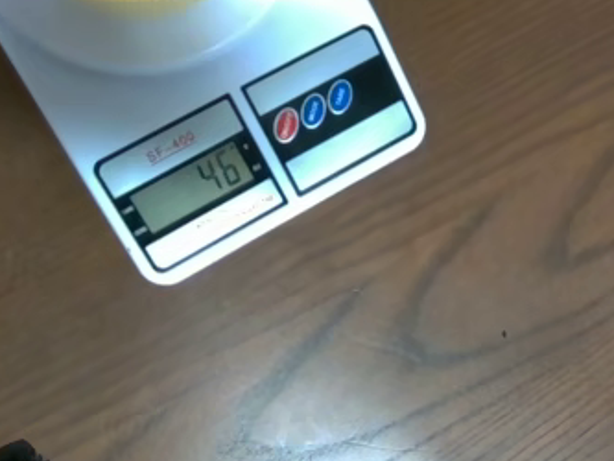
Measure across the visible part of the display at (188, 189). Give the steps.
Real size ≈ 5.2 cm
Edge pixels: (141, 214), (244, 160)
Apparent size = √((244 − 141)² + (214 − 160)²) = 116 px
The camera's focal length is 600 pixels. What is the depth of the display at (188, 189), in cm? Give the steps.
Depth = focal length × real size / apparent size = 600 × 5.2 / 116 = 26.9 cm
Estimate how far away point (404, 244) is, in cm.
30.7
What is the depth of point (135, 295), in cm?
28.2
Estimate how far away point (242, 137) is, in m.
0.270
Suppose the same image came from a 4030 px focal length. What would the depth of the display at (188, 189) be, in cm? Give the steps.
Depth = focal length × real size / apparent size = 4030 × 5.2 / 116 = 180.7 cm
